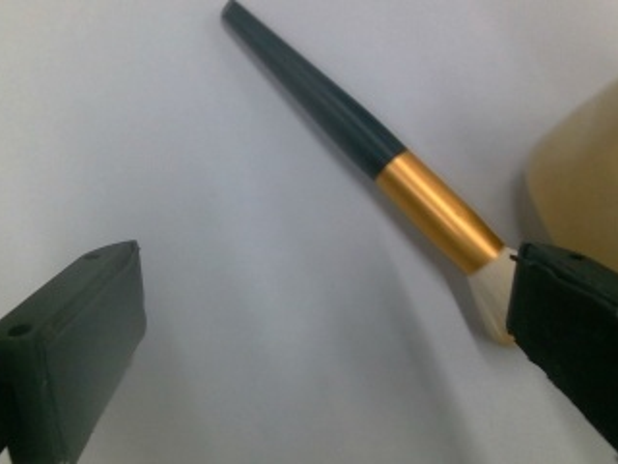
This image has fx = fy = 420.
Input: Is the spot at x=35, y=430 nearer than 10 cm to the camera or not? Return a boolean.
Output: True
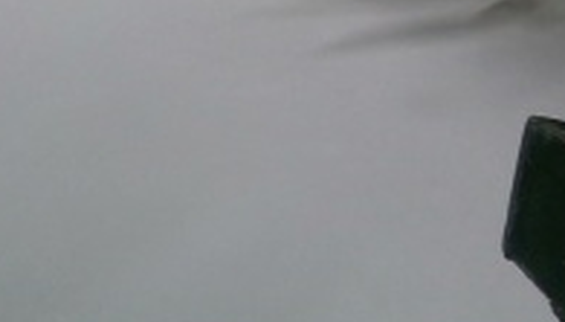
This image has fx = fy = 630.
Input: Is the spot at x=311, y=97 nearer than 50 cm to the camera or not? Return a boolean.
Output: True
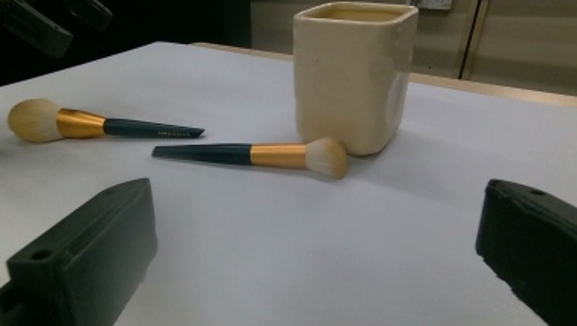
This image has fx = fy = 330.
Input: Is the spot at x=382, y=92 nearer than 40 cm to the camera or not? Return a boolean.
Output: True
